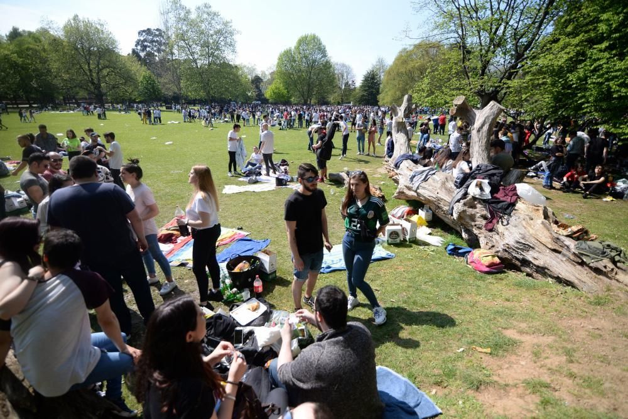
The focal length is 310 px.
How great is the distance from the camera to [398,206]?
8.73 meters

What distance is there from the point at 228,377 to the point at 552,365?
3638 mm

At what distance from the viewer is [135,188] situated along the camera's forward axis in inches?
178

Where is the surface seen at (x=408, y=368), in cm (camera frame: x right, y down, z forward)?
(108, 182, 355)

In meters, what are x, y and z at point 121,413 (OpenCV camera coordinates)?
(-1.69, 1.79, 2.73)

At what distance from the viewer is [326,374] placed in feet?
7.53

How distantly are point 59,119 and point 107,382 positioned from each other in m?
41.2

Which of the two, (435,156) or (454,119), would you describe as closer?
(435,156)

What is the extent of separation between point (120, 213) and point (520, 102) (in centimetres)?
1788

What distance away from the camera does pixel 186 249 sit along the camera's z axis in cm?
647

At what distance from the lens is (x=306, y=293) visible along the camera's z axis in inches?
176

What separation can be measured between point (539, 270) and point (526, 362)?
224 cm

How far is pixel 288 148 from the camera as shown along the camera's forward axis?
18.4 meters

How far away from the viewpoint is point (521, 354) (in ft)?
12.2

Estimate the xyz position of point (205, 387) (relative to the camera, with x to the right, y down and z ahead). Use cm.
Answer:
(-60, 98, 172)

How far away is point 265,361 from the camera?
343 centimetres

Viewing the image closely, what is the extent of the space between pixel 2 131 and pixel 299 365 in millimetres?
32240

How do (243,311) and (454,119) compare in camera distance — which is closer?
(243,311)

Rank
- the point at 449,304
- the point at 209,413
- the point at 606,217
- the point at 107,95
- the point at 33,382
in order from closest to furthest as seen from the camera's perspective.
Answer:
1. the point at 209,413
2. the point at 33,382
3. the point at 449,304
4. the point at 606,217
5. the point at 107,95

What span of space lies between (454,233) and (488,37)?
1341 cm

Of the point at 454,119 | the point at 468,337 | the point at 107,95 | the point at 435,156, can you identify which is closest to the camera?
the point at 468,337

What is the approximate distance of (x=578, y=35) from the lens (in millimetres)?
12602

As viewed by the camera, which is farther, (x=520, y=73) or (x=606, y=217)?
(x=520, y=73)
